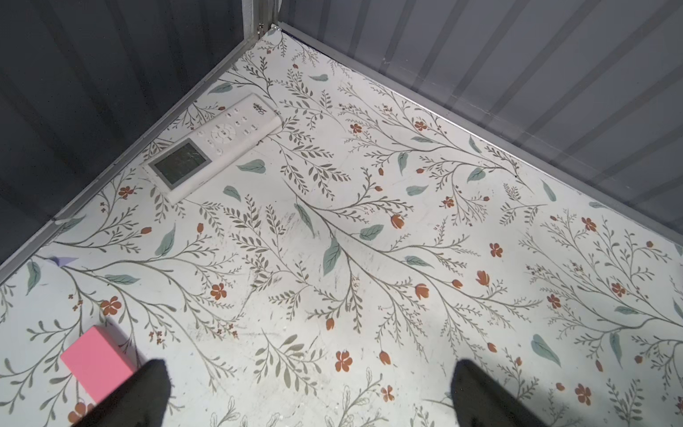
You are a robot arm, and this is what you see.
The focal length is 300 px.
The estimated depth of the point at (257, 353) from the camera is 25.6 centimetres.
Between the point at (587, 37) and the point at (42, 233), the one that comes first in depth is the point at (42, 233).
Between the point at (159, 245) and the point at (118, 363), the one closer to the camera is the point at (118, 363).
The range from the camera to the point at (130, 287) is 24.9 centimetres.
